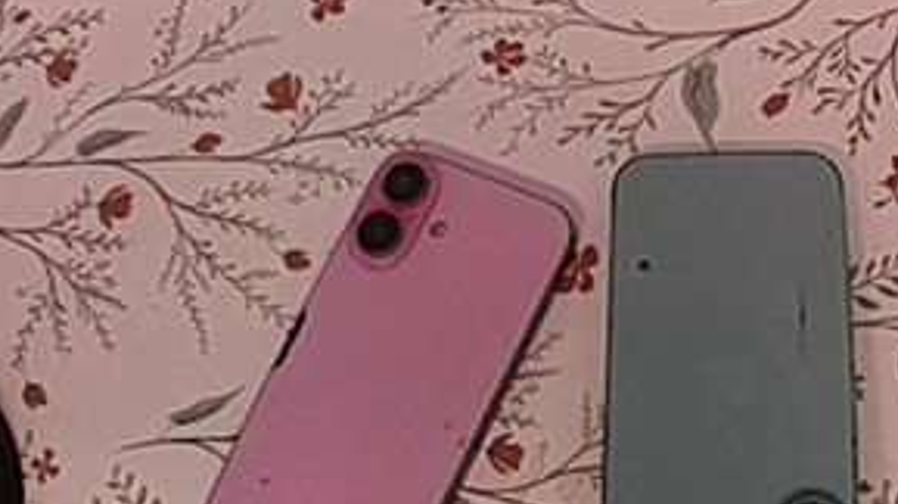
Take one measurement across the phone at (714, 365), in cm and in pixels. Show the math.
Actual size ≈ 6.9 cm
Endpoints: (610, 365), (852, 365)
Apparent size = 852 - 610 = 242 px
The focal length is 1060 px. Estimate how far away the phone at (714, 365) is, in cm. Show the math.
Depth = focal length * actual size / apparent size = 1060 * 6.9 / 242 = 30.2 cm
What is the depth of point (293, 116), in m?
0.357
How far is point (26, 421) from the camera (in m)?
0.341
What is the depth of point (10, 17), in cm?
39.6
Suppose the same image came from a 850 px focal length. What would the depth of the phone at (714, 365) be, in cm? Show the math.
Depth = focal length * actual size / apparent size = 850 * 6.9 / 242 = 24.2 cm
